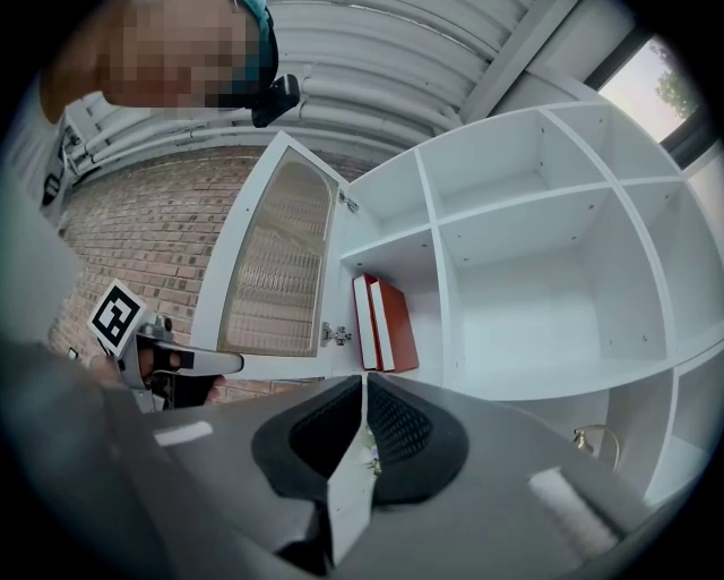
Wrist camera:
What's the distance from my viewpoint to the spot at pixel (312, 351)? -> 14.7 inches
How far does the camera sit from the spot at pixel (319, 241)? -> 17.6 inches
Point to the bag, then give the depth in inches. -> I can't spot any bag.
